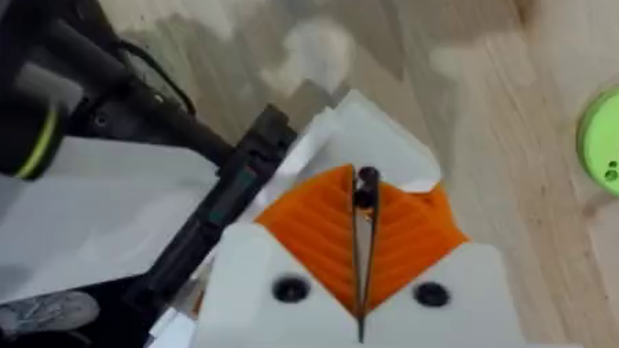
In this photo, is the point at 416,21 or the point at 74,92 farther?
the point at 416,21

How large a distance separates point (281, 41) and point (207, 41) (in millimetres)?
58

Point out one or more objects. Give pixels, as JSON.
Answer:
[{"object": "screw", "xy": [366, 179]}]

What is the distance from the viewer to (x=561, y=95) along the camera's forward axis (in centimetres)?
37.2

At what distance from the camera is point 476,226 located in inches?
16.17

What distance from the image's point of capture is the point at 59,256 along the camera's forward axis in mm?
166

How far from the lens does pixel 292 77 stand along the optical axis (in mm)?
392

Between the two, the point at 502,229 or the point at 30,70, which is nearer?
the point at 30,70

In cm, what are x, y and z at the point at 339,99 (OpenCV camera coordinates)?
(2.3, -5.8, 39.2)

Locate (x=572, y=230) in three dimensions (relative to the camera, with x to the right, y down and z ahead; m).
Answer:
(0.218, 0.047, 0.403)

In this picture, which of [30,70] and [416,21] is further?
[416,21]

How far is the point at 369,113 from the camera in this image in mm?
209

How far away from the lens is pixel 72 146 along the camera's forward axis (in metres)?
0.154

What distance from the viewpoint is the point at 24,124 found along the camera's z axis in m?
0.105

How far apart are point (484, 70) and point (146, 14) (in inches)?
10.31

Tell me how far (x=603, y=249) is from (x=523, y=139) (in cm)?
12.0

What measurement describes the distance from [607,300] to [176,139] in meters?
0.390

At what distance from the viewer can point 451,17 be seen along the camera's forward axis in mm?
364
